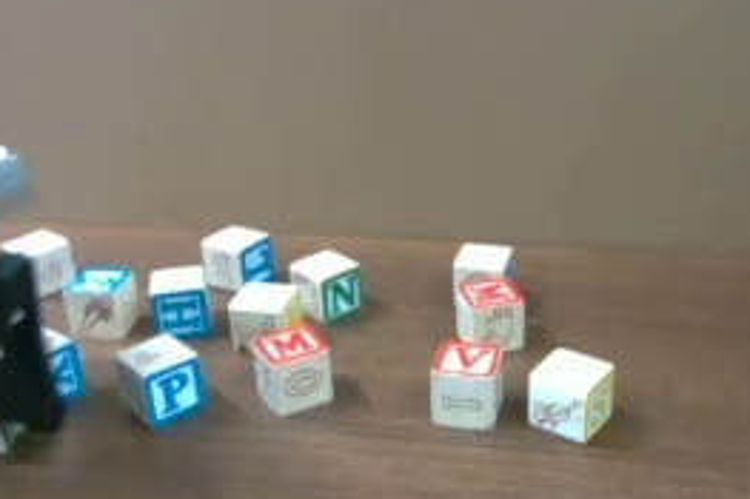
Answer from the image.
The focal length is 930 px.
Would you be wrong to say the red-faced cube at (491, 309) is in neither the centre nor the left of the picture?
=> no
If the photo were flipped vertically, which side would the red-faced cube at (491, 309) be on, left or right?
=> right
